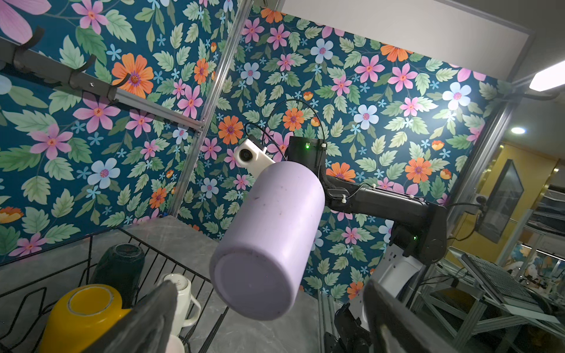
Question: If the gripper moved sideways into the dark green mug at x=118, y=269, which side of the gripper, right or left, would trail behind the contact, as the camera sees it?
Answer: right

Question: From the wrist camera's view, on which side of the gripper, right or left, could another object sit without sharing the dark green mug at x=118, y=269's side?
Answer: right

